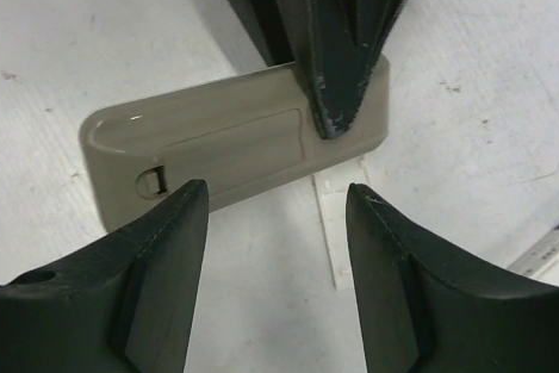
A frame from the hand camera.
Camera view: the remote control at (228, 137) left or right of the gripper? Left, no doubt.
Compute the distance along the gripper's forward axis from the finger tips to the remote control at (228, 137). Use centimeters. Looks like 2.5 centimeters.
